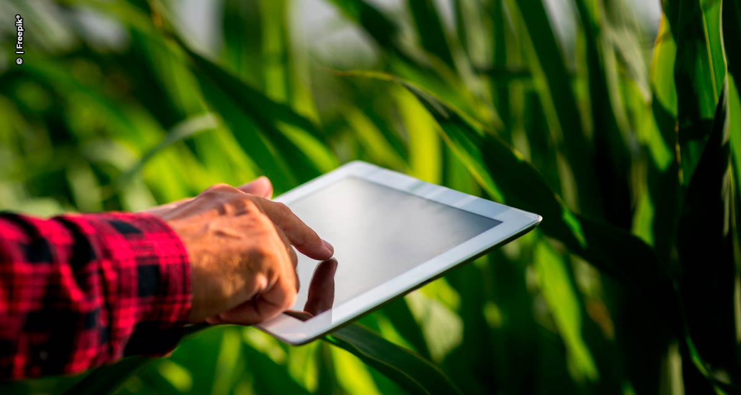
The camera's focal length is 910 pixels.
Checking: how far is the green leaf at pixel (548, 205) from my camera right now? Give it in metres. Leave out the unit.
0.72
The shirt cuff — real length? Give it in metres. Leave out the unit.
0.10
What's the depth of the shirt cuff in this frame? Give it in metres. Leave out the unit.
0.60
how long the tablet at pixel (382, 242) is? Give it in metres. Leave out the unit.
0.24
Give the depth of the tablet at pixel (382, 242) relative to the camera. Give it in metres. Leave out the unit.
0.74
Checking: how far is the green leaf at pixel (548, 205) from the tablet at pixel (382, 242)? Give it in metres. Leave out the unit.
0.14
